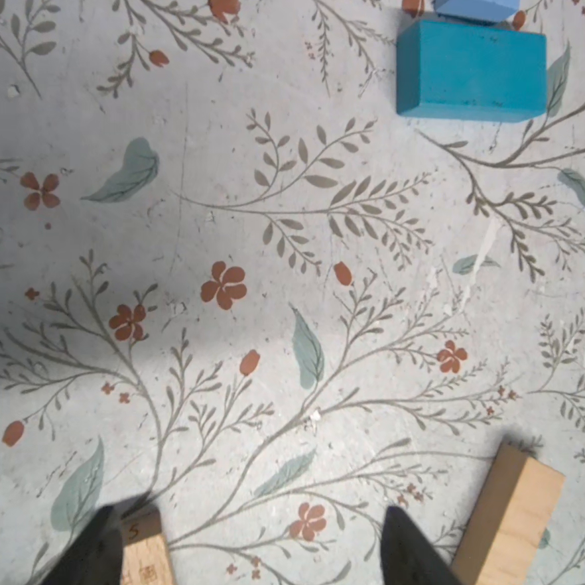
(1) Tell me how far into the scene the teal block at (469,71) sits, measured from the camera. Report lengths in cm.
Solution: Maybe 16.7 centimeters.
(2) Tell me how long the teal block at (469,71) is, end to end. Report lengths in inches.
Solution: close to 2.4 inches
